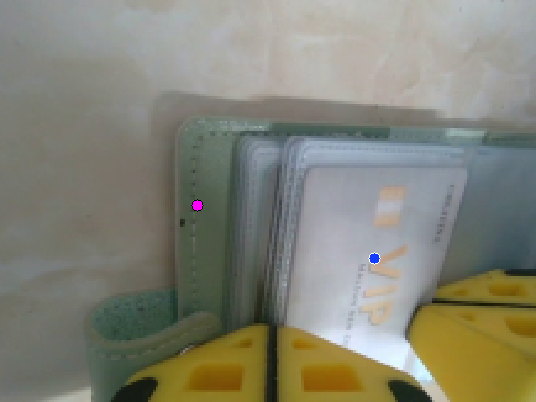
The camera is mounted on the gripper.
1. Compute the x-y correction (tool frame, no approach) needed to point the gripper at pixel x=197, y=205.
left 17 mm, up 40 mm
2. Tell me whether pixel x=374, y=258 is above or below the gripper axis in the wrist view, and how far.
up 20 mm
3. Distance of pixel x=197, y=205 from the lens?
~79 mm
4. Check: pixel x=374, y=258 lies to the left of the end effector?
no
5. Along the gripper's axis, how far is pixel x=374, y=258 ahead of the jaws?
~11 mm
